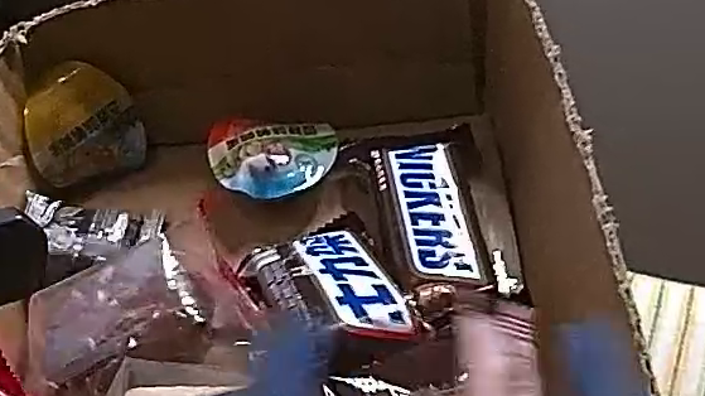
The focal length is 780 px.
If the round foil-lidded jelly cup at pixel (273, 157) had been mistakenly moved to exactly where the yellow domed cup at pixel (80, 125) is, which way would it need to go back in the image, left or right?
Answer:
right
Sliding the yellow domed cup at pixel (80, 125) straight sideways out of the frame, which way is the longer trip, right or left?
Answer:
right
